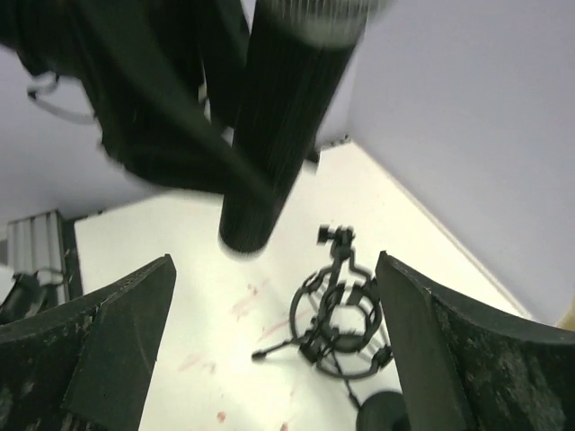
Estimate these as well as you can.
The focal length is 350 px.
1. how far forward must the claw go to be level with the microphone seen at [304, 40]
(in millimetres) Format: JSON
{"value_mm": 35}
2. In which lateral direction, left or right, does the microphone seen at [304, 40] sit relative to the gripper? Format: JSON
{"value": "right"}
